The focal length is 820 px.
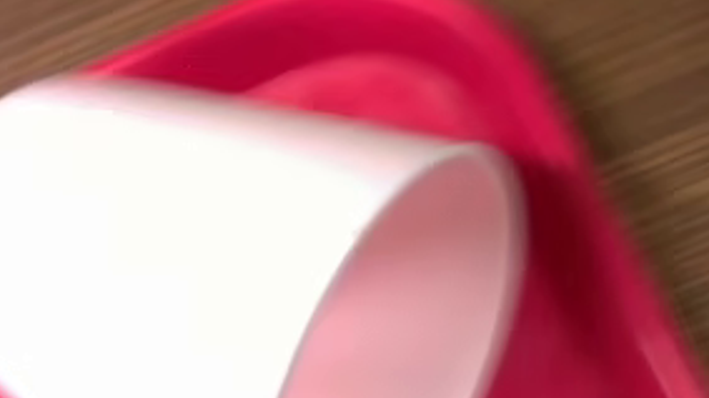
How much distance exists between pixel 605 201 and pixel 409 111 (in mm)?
55

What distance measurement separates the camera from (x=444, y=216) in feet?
0.461

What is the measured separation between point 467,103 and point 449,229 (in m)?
0.051

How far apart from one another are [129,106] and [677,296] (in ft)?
0.362

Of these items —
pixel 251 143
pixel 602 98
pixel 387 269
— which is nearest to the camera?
pixel 251 143

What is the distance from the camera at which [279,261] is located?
105 mm

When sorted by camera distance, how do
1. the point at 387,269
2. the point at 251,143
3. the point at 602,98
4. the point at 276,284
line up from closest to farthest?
the point at 276,284 < the point at 251,143 < the point at 387,269 < the point at 602,98

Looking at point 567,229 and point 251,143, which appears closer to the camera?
point 251,143

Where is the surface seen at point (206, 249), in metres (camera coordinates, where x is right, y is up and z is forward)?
(-0.019, -0.007, 0.111)

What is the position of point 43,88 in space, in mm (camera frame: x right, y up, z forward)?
(-52, 19, 154)

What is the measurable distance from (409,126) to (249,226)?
8.6 centimetres

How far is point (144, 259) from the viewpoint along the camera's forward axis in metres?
0.116

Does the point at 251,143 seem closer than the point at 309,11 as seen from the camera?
Yes

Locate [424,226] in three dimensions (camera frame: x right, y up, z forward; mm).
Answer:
(13, -5, 143)

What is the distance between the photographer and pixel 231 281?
0.351 ft

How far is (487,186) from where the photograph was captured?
5.21 inches

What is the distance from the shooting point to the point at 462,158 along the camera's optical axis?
4.70 inches

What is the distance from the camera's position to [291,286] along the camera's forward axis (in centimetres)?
10.2

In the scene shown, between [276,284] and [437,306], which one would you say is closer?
[276,284]

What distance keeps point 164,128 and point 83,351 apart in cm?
3.5

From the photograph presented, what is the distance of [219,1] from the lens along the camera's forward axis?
0.219 m

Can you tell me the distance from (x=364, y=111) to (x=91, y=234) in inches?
3.37

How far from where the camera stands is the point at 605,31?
186 mm
